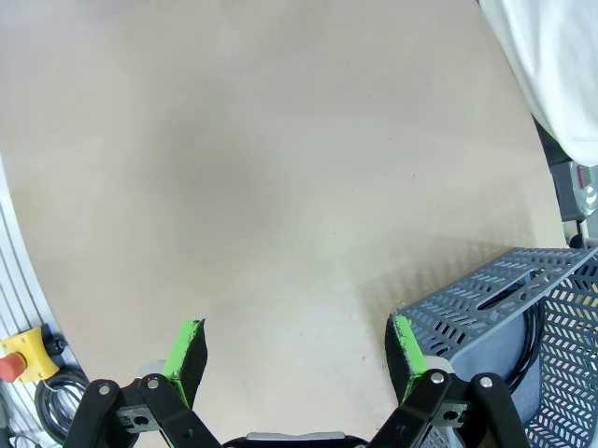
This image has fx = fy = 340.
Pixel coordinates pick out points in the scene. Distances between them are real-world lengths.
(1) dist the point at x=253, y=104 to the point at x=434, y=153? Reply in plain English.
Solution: As the crow flies, the point at x=253, y=104 to the point at x=434, y=153 is 18.7 cm.
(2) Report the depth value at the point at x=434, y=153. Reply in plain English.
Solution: The range from the camera to the point at x=434, y=153 is 32.1 cm.
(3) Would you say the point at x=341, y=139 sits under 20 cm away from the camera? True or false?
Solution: false
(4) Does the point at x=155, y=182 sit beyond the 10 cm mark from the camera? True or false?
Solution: true
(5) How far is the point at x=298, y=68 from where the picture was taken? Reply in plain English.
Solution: The estimated depth of the point at x=298, y=68 from the camera is 29.6 cm.
